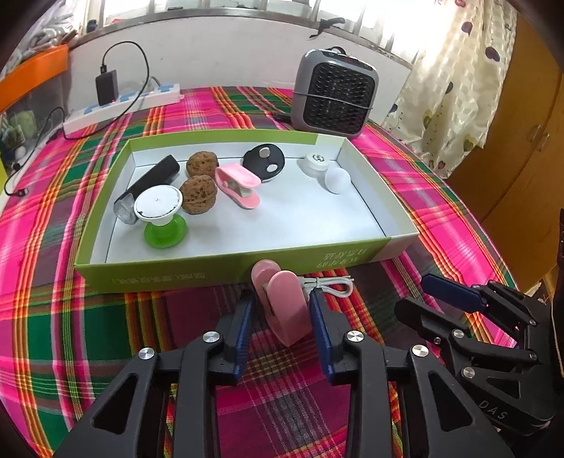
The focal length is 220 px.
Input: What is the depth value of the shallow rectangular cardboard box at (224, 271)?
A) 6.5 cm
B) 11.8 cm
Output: B
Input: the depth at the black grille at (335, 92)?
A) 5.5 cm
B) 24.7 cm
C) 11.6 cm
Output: B
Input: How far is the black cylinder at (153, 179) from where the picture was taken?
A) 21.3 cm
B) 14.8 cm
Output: B
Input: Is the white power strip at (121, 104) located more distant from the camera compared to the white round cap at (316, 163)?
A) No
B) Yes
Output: B
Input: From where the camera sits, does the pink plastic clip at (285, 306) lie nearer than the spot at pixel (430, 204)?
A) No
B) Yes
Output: B
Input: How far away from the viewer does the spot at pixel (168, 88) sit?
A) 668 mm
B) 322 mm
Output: B
